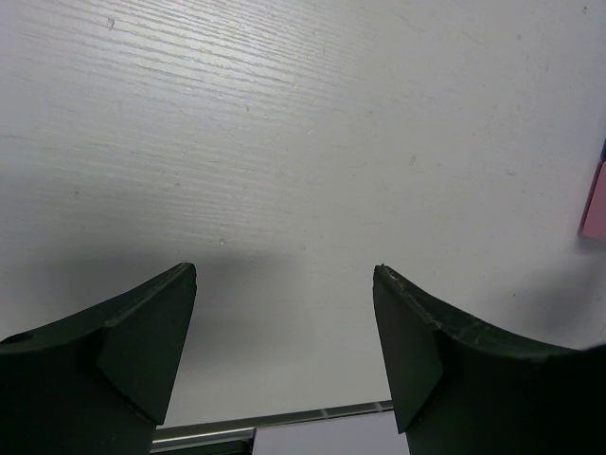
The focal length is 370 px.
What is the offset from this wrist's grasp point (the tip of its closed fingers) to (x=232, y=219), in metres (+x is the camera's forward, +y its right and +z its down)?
(0.074, -0.033, -0.024)

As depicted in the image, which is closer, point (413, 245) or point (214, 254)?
point (214, 254)

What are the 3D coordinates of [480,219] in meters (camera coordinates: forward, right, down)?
(0.304, 0.152, -0.010)

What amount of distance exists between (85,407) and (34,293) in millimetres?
153

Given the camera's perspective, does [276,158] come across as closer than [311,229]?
Yes

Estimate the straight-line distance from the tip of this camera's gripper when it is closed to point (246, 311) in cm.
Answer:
10.5

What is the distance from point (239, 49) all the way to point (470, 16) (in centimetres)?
16.2

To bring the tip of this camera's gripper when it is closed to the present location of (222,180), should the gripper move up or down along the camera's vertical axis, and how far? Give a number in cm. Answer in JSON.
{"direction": "up", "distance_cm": 4.6}

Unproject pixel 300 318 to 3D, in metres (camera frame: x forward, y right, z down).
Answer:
(0.262, 0.003, 0.061)

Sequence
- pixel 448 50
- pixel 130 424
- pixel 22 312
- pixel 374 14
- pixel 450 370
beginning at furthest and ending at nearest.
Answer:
pixel 448 50 → pixel 374 14 → pixel 22 312 → pixel 130 424 → pixel 450 370

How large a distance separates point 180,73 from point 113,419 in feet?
0.54

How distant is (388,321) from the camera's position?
0.12 meters

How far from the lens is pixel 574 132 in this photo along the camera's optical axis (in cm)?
31.8

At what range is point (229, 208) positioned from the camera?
22.1 centimetres

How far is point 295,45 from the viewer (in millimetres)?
209

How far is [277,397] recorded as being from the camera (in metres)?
0.28

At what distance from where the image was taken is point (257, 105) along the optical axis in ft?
0.69

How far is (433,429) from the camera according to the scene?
8.2 cm

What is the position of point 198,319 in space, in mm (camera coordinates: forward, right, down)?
(233, -61, 56)

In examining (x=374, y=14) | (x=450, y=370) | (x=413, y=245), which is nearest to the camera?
(x=450, y=370)

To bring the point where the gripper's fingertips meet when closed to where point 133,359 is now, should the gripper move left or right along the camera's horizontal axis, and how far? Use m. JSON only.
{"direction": "left", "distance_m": 0.036}

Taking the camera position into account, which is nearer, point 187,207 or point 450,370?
point 450,370

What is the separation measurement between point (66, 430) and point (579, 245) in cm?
44.2

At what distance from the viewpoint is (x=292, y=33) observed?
0.21 m

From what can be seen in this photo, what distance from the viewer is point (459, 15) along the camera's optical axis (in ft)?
0.80

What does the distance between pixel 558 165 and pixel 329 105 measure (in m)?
0.23

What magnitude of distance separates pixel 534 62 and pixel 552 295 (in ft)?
0.75
